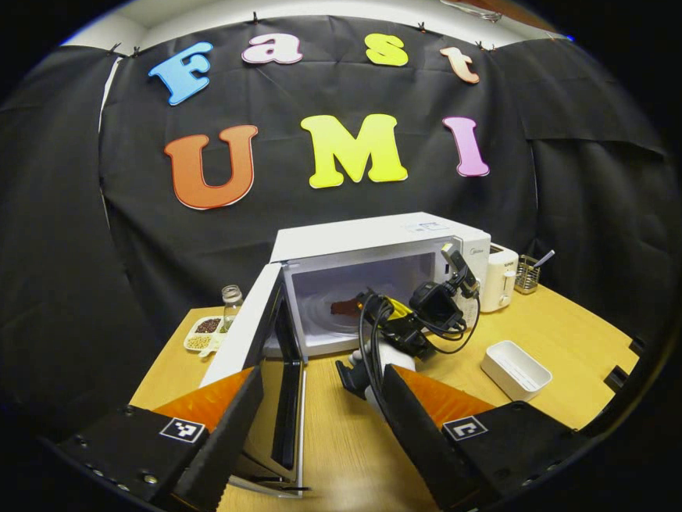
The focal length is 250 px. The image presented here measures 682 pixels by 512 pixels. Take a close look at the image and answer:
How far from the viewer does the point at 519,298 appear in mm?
576

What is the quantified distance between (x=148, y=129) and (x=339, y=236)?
2.554 ft

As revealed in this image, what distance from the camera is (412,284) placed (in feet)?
1.78

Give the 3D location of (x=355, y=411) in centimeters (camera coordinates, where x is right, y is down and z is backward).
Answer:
(2.8, 27.6, -32.1)

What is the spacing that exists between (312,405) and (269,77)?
1.03m

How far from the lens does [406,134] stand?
0.78 meters

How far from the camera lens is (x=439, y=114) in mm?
783

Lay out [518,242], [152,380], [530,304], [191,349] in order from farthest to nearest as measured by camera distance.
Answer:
[518,242], [530,304], [191,349], [152,380]

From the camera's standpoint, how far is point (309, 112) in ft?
2.29

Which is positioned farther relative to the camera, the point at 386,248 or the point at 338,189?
the point at 338,189

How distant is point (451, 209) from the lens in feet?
2.85

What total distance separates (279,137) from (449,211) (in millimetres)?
669

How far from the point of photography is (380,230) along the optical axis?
0.49 m

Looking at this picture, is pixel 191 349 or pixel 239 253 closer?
pixel 191 349

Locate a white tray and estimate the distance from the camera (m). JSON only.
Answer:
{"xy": [516, 369], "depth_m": 0.329}

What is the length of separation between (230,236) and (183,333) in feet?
1.18

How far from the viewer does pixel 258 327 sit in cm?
21.6

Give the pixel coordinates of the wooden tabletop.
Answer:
(556,334)

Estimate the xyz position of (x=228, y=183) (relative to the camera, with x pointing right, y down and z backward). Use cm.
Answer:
(-34.3, -25.8, -68.4)

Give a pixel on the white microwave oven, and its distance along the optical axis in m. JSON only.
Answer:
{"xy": [376, 248], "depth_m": 0.385}
